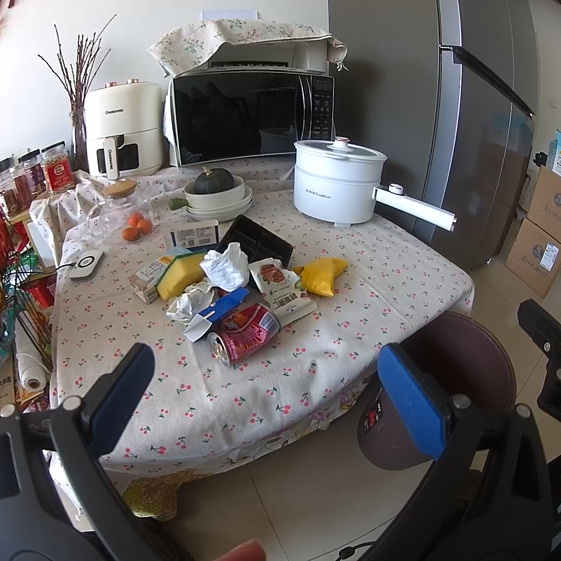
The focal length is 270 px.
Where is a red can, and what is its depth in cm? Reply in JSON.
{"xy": [251, 328], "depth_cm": 33.2}
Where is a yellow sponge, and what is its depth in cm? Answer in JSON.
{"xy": [184, 271], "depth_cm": 34.8}
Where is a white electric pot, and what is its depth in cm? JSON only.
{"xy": [337, 178], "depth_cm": 54.7}
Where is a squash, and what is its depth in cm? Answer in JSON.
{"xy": [217, 180], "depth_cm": 60.0}
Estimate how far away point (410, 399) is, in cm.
7.9
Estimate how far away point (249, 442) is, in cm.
27.4
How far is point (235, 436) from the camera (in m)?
0.27
